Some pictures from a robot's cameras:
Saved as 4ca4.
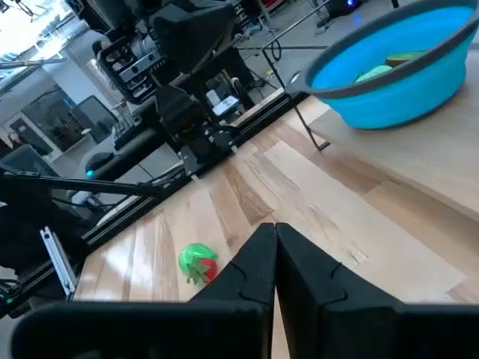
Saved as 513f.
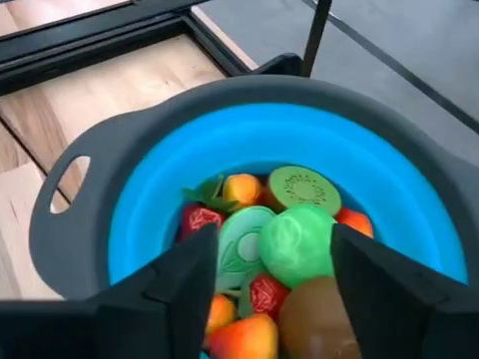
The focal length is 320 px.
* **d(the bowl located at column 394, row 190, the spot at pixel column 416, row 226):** 2.6 cm
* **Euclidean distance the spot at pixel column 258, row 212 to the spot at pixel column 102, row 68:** 30.0 cm
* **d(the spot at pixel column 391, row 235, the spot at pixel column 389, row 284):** 14.8 cm
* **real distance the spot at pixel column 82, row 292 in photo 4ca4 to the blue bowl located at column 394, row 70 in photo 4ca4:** 62.3 cm
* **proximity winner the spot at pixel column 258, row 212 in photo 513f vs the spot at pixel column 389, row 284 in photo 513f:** the spot at pixel column 389, row 284 in photo 513f
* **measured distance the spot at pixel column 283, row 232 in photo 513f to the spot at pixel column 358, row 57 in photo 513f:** 186.7 cm
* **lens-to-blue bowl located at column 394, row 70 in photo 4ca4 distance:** 29.3 cm
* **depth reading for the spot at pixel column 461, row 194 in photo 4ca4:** 25.4 cm
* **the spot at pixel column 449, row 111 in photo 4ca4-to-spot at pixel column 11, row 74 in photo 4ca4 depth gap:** 391.5 cm
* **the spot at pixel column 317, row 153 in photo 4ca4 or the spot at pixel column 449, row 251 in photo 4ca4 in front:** the spot at pixel column 449, row 251 in photo 4ca4
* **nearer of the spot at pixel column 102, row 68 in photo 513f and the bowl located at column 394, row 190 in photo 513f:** the bowl located at column 394, row 190 in photo 513f
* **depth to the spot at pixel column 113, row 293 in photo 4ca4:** 54.0 cm
